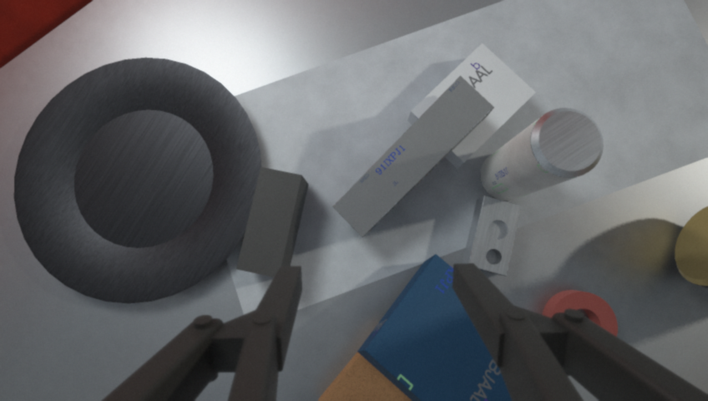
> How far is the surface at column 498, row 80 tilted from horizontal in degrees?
0°.
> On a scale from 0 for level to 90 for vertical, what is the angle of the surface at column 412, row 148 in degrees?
14°.
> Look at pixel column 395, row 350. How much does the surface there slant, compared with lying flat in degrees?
20°.
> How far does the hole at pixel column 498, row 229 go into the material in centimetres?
0.4 cm.
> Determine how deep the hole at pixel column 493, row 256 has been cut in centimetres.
1.5 cm.
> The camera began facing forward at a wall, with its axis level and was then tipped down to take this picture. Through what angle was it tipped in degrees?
82°.
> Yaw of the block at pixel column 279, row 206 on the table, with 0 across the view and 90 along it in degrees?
78°.
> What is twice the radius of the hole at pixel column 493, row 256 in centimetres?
1.5 cm.
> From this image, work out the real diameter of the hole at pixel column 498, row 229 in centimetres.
1.9 cm.
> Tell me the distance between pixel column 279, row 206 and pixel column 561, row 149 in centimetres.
24.0 cm.
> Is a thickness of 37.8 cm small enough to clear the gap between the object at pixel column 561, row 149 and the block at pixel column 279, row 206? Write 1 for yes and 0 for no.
0
